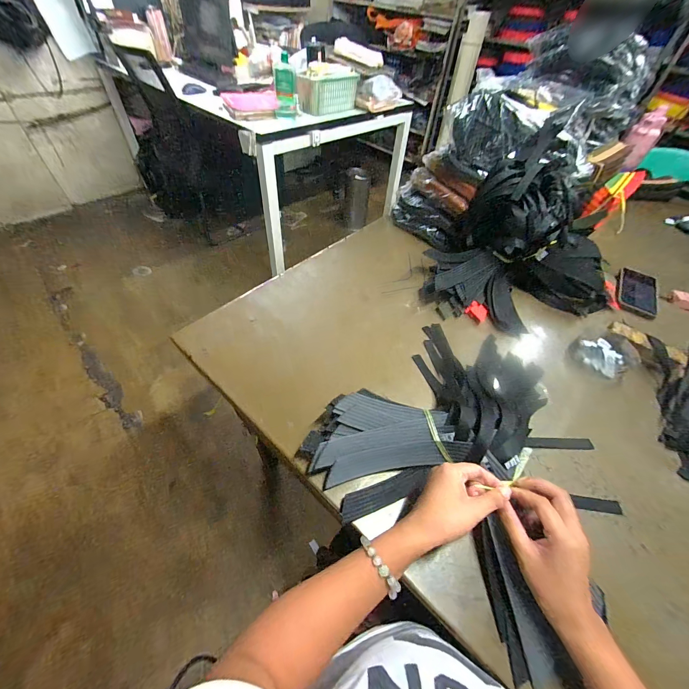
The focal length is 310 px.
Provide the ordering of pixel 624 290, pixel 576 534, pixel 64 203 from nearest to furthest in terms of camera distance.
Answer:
pixel 576 534, pixel 624 290, pixel 64 203

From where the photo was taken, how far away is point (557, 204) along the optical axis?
2.068 ft

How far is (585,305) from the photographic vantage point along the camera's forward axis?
691 mm

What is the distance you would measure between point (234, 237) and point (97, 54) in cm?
136.5

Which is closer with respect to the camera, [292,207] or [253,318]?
[253,318]

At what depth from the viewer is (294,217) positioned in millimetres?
2340

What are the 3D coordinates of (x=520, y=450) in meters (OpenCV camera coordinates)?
(0.229, 0.138, 0.398)

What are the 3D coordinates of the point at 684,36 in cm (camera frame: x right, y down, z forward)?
(168.3, -152.4, 150.9)

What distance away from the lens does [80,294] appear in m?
1.683

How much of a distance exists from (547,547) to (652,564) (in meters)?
0.210

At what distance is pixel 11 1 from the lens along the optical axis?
4.914 ft

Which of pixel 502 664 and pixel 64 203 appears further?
pixel 64 203

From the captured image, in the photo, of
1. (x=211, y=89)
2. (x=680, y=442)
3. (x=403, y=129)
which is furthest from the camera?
(x=403, y=129)

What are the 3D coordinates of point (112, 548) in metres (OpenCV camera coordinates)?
(-0.699, 0.612, 0.918)

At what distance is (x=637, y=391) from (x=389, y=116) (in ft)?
5.764

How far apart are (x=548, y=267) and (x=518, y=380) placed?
0.967ft

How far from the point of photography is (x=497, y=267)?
25.39 inches

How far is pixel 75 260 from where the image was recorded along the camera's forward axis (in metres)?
1.850

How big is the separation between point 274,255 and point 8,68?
5.876 feet

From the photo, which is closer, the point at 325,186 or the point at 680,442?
the point at 680,442

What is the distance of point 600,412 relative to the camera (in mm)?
523

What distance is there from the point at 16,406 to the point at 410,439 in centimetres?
160.7

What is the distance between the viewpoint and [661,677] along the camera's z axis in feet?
1.098
